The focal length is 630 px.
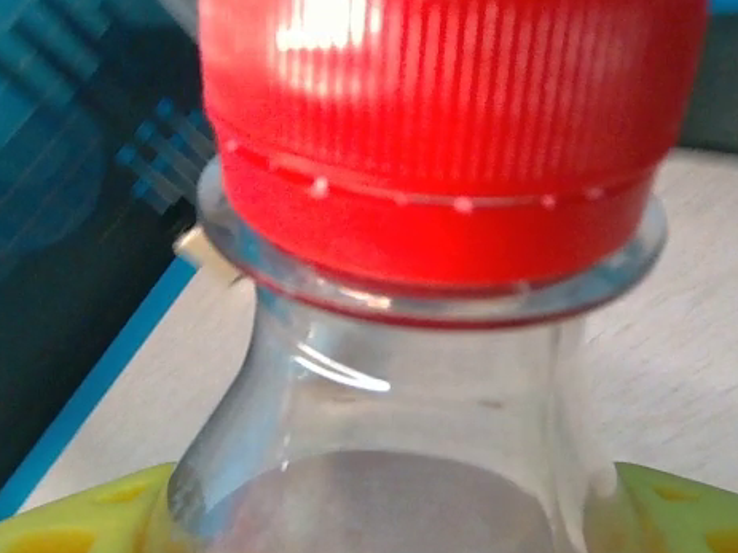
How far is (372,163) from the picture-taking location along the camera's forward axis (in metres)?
0.06

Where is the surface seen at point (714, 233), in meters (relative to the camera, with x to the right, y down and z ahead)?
(0.258, -0.032, 0.454)

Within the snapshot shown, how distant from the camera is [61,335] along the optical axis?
748 millimetres

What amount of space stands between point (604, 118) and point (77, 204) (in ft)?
2.47

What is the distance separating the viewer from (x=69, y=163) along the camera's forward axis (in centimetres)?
70.2

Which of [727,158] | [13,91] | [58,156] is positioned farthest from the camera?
[58,156]

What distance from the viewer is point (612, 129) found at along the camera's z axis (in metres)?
0.06

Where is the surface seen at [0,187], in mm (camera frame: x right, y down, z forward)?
(-386, -94, 661)

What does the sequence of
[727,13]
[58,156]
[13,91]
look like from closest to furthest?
[727,13] < [13,91] < [58,156]

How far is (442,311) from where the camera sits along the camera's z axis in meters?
0.07

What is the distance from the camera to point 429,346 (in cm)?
6.9

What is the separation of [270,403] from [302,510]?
0.01m

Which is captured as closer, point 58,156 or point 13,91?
point 13,91

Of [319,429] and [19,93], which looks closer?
[319,429]

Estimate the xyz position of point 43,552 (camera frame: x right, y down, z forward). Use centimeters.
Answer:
(-3.7, 3.1, 7.2)

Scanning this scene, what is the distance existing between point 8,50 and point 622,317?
635mm

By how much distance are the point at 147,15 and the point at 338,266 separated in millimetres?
761

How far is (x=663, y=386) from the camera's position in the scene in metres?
0.42

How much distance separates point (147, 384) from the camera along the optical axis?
69.7cm

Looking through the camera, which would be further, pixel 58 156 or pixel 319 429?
pixel 58 156

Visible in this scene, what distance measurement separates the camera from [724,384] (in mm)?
397

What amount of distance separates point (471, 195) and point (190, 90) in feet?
2.58
